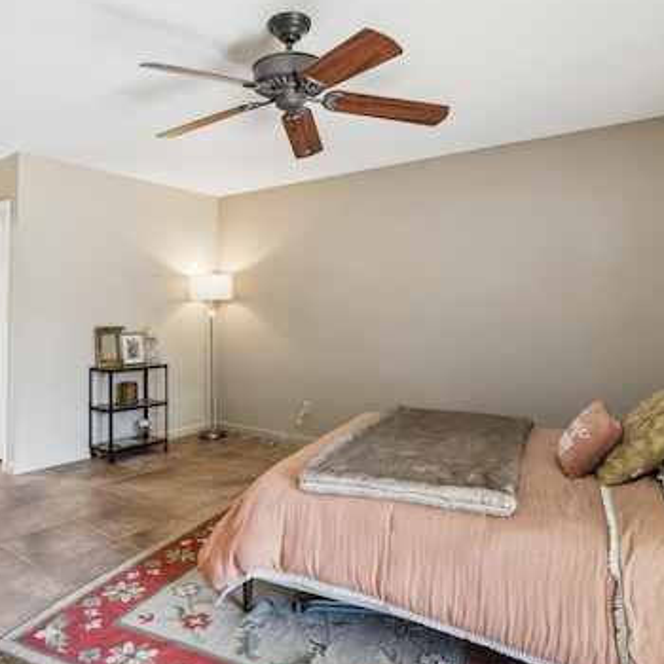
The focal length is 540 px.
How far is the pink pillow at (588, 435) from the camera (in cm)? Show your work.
Edges: (610, 413), (562, 472)
Physical size ≈ 31.5 cm
Size in pixels = √((610 - 562)² + (472 - 413)²) = 76 px
Distance = focal length × physical size / size in pixels = 540 × 31.5 / 76 = 223.8 cm
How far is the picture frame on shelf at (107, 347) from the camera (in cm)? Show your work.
Edges: (109, 325), (109, 368)
Physical size ≈ 38.1 cm
Size in pixels = 368 - 325 = 43 px
Distance = focal length × physical size / size in pixels = 540 × 38.1 / 43 = 478.5 cm
